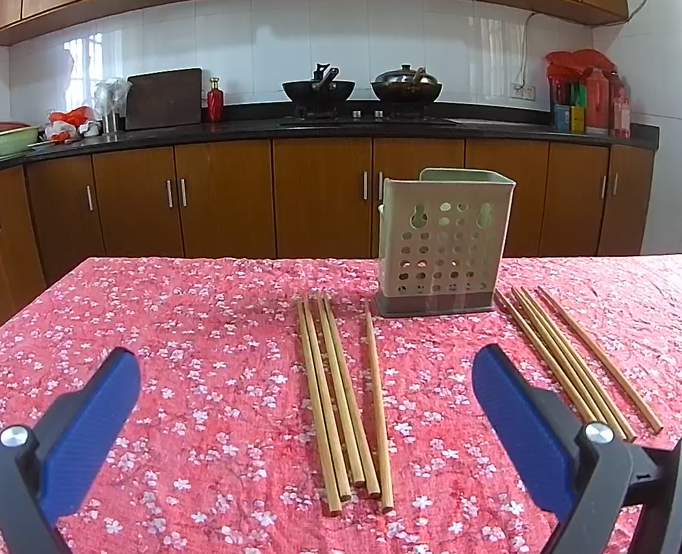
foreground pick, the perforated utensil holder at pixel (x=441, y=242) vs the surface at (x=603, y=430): the surface at (x=603, y=430)
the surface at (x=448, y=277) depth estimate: 40.5 centimeters
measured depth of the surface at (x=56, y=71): 164.1 centimeters
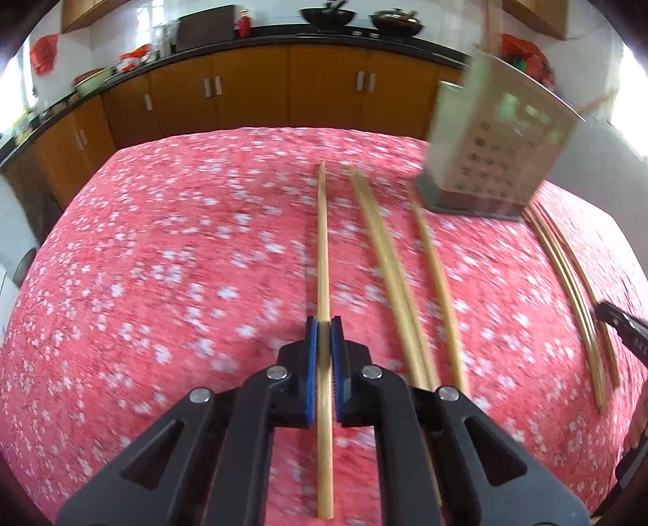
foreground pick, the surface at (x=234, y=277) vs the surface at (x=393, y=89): the surface at (x=234, y=277)
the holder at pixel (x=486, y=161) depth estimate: 15.7 centimeters
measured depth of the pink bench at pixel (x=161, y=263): 15.0 centimeters
